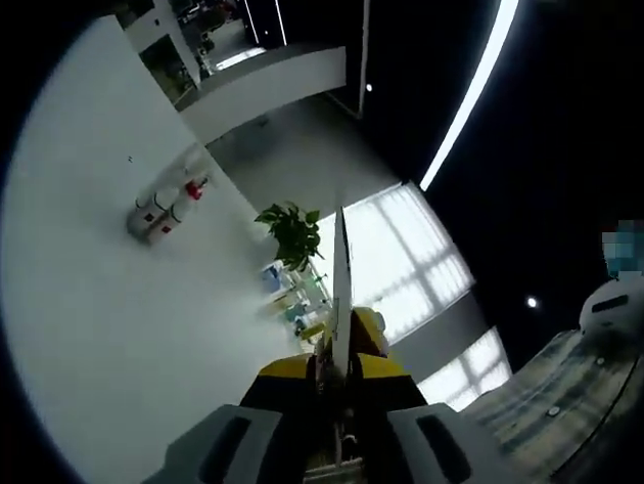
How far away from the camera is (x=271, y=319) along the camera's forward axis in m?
0.74

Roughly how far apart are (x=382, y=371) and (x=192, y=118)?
2.88 m

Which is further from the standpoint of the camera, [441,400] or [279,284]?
[441,400]

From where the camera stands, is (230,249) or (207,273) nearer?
(207,273)

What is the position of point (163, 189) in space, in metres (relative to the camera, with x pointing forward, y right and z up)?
(0.260, -0.245, 0.085)

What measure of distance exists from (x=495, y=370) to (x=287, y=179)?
13.631 feet

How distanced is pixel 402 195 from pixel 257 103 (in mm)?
2273

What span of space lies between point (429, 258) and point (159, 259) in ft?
8.99

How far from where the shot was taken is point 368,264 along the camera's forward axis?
2.51 m

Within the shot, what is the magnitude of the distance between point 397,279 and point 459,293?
0.92 meters

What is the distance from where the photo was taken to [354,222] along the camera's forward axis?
2.67m

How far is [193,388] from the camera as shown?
0.733ft

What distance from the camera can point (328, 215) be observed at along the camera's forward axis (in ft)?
8.72

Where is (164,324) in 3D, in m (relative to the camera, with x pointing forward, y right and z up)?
(0.248, -0.245, -0.121)

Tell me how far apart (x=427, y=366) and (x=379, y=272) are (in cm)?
137.1

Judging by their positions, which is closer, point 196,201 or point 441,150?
point 196,201

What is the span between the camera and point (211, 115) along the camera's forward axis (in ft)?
6.70

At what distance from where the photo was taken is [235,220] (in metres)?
0.98

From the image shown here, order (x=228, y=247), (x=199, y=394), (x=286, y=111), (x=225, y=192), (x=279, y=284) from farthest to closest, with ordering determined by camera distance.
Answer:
(x=286, y=111) → (x=225, y=192) → (x=279, y=284) → (x=228, y=247) → (x=199, y=394)

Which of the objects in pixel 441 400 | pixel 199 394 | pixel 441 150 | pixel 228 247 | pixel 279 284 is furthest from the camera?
pixel 441 400

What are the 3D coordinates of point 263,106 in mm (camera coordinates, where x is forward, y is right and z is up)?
(2329, -772, 1753)

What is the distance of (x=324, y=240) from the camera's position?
8.539 feet

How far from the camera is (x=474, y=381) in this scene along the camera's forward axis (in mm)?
1979
